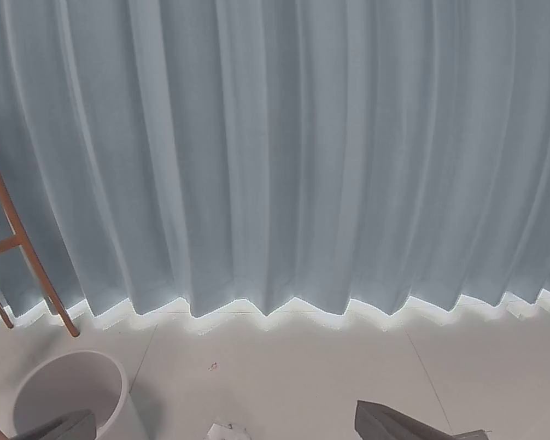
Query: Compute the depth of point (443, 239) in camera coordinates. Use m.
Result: Around 0.790 meters.
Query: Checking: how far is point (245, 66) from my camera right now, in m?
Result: Around 0.613 meters.
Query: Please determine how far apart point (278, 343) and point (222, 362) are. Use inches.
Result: Around 6.8 inches.
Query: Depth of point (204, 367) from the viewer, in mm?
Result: Around 676 millimeters.
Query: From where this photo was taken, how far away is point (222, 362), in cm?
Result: Around 69.4 centimeters.
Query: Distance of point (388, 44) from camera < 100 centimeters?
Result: Yes.
